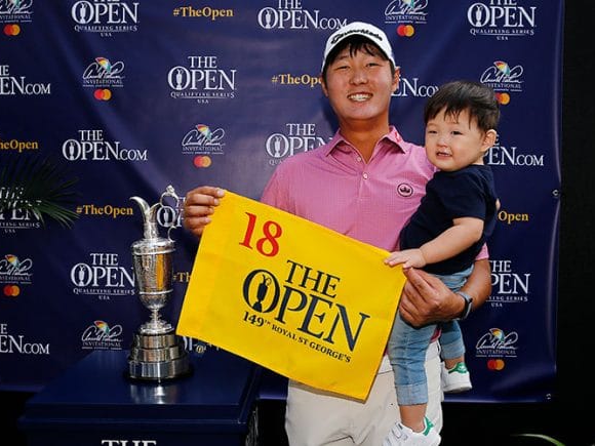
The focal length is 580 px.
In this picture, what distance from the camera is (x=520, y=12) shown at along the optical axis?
2790mm

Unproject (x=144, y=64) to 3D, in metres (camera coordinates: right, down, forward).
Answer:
(-0.77, -0.80, 2.92)

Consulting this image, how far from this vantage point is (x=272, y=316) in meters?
1.64

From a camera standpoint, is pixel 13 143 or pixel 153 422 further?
pixel 13 143

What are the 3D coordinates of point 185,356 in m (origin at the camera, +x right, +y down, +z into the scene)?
(-0.35, 0.41, 1.79)

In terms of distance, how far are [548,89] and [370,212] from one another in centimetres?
160

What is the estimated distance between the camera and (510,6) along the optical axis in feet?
9.16

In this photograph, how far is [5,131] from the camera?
9.78 ft

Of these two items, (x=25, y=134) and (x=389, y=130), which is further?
(x=25, y=134)

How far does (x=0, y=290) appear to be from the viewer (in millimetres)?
3017

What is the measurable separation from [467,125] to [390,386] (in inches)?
32.2

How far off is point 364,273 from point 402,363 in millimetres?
284

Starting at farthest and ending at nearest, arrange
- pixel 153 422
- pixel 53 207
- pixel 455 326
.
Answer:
pixel 53 207 → pixel 455 326 → pixel 153 422

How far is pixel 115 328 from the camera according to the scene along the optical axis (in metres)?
3.00

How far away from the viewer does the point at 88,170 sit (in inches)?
117

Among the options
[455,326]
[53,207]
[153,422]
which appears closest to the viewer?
[153,422]

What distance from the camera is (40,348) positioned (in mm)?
3013

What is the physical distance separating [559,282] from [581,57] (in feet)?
3.76

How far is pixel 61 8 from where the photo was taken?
2919 mm

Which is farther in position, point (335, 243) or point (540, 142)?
point (540, 142)

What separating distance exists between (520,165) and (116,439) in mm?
2221

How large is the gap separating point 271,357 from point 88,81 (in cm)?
195

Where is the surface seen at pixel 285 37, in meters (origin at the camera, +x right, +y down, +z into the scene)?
(-0.06, -0.93, 2.88)
